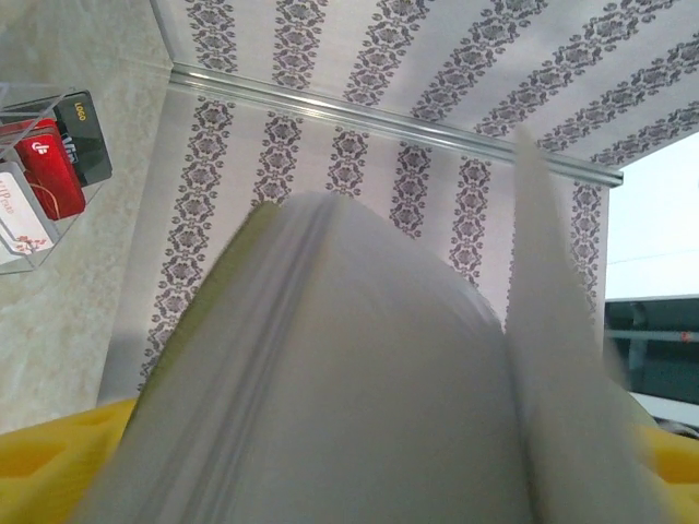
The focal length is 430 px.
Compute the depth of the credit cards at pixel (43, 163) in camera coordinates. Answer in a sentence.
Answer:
The camera is 29.6 centimeters from the credit cards at pixel (43, 163).
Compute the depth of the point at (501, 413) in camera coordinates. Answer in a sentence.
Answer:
The camera is 10.7 centimeters from the point at (501, 413).
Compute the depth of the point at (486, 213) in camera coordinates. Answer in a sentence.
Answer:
The camera is 89.4 centimeters from the point at (486, 213).
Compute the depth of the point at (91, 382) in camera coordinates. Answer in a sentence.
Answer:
The camera is 61.0 centimeters from the point at (91, 382).
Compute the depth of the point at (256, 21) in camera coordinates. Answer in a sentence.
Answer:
The camera is 64.3 centimeters from the point at (256, 21).
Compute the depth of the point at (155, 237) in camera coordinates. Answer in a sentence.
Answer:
The camera is 76.5 centimeters from the point at (155, 237).
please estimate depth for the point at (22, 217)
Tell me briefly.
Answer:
29.6 centimeters from the camera.
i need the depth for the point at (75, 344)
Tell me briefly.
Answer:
Roughly 53.6 centimeters from the viewpoint.
